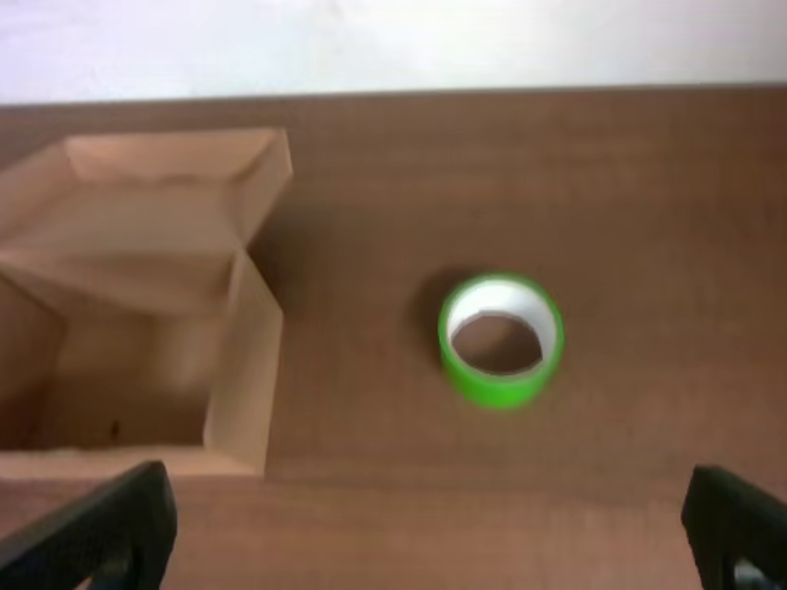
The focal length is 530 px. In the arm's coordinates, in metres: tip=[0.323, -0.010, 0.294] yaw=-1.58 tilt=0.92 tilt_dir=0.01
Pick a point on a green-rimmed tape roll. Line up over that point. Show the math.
Green-rimmed tape roll: at (500, 294)
Going straight down, the gripper lands at: (443, 554)
Gap right in the picture ≈ 0.044 m
Gap up in the picture ≈ 0.183 m
Picture right, in the arm's axes = (cos(yaw), sin(yaw)) = (cos(-1.58), sin(-1.58)) = (-0.009, -1.000)
Picture up, in the arm's axes = (-sin(yaw), cos(yaw)) = (1.000, -0.009)
Move = gap right · picture right + gap up · picture up = 0.044 · (-0.009, -1.000) + 0.183 · (1.000, -0.009) = (0.183, -0.046) m
Target = tip + move = (0.323, -0.010) + (0.183, -0.046) = (0.506, -0.056) m
Length of the move = √(0.183² + (-0.046)²) = 0.189 m
Already lined up (within 0.02 m)? 0.189 ≥ 0.02, so no
